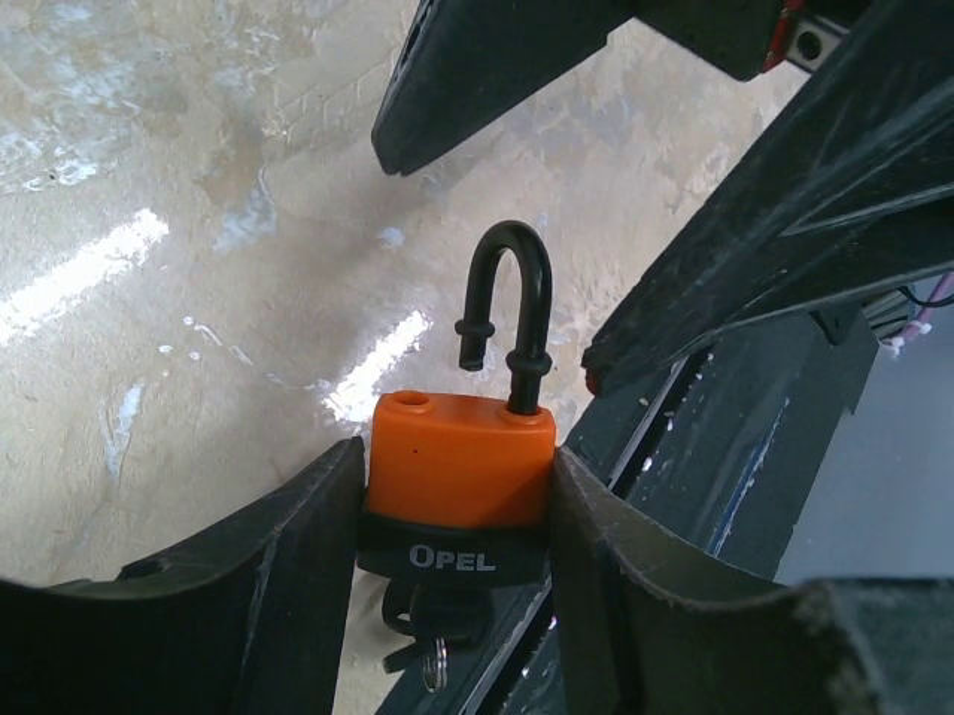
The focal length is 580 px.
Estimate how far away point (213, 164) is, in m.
0.171
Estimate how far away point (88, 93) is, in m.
0.155
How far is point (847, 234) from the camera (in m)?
0.107
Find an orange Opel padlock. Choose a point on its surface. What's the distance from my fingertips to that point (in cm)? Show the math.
Where the fingertips would meet: pixel (454, 458), depth ≈ 14.8 cm
Orange Opel padlock: pixel (462, 462), depth ≈ 12.7 cm
Forward = object depth − fingertip depth = 12.7 − 14.8 = -2.1 cm
Right of the fingertips ≈ 0.3 cm
Down from the fingertips ≈ -0.2 cm
Total distance = √(forward² + right² + down²) = √((-2.1)² + 0.3² + (-0.2)²) = 2.1 cm
